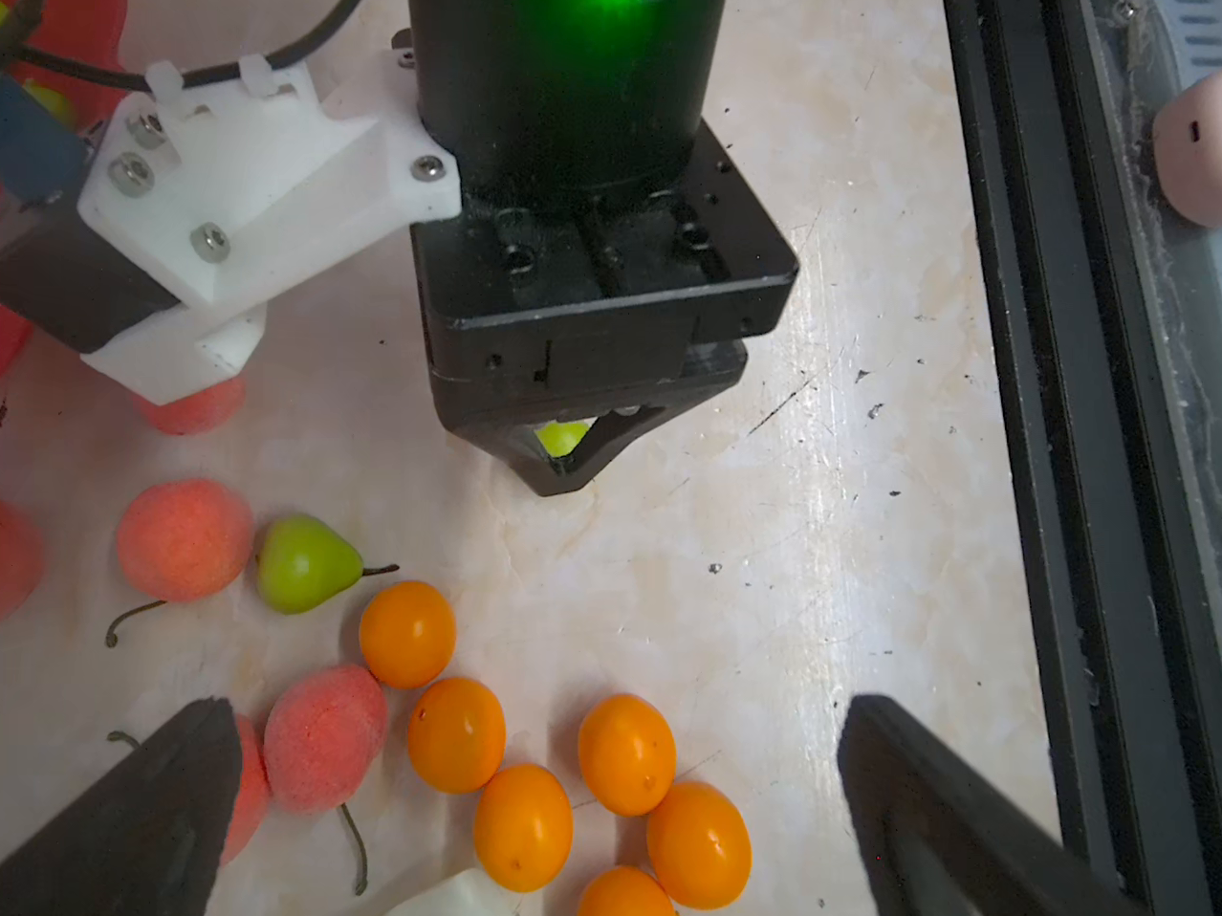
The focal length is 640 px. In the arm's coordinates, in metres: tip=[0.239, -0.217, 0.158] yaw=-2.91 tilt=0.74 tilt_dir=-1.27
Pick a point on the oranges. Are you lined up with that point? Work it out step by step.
Oranges: pixel (626, 781)
Going straight down, the gripper lands at: (552, 635)
Gap right in the picture ≈ 0.024 m
Gap up in the picture ≈ -0.038 m
Picture right, in the arm's axes = (cos(yaw), sin(yaw)) = (cos(-2.91), sin(-2.91)) = (-0.973, -0.230)
Picture up, in the arm's axes = (-sin(yaw), cos(yaw)) = (0.230, -0.973)
Move = gap right × picture right + gap up × picture up = 0.024 × (-0.973, -0.230) + (-0.038) × (0.230, -0.973) = (-0.032, 0.031) m
New position = tip + move = (0.239, -0.217) + (-0.032, 0.031) = (0.207, -0.186) m
Distance to move = √((-0.032)² + 0.031²) = 0.045 m
Lined up (within 0.02 m)? 0.045 ≥ 0.02, so no
